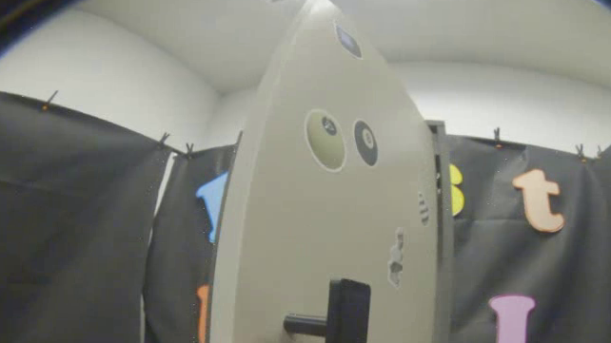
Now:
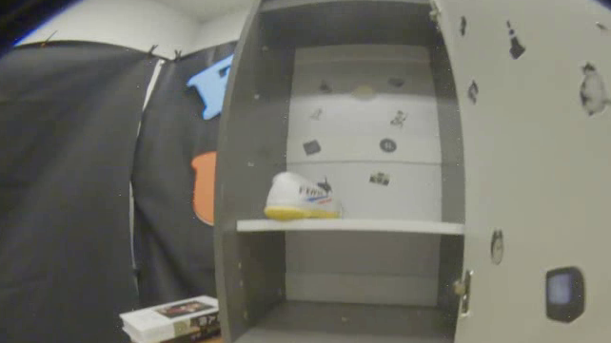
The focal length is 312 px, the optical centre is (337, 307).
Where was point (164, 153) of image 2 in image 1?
[172, 271]
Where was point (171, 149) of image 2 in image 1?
[180, 269]
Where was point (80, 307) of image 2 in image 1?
out of view
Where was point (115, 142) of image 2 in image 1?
[128, 252]
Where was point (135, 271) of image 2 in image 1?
out of view
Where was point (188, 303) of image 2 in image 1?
out of view
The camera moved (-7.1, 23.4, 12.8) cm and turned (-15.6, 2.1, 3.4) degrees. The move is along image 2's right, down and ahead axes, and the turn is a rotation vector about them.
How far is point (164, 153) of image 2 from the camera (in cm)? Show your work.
Same point in image 1: (172, 271)
Lens distortion: too large to triangulate
Depth ≈ 85.4 cm
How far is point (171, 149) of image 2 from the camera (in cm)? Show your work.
Same point in image 1: (180, 269)
Lens distortion: too large to triangulate
Depth ≈ 85.4 cm
